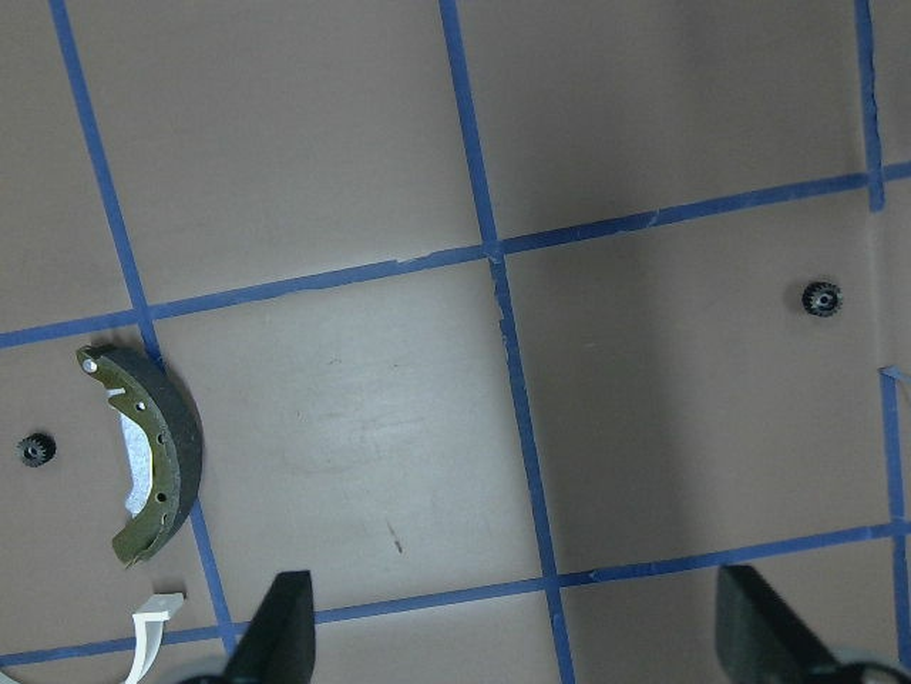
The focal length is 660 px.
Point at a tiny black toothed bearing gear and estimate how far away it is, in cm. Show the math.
Location: (823, 299)
Endpoints: (802, 299), (841, 299)
Size in the image = 841 - 802 = 39 px
Physical size: about 2.4 cm
Distance from the camera = focal length * physical size / size in the image = 660 * 2.4 / 39 = 40.6 cm
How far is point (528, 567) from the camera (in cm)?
47.0
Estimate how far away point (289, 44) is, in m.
0.411
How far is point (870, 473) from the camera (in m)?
0.448
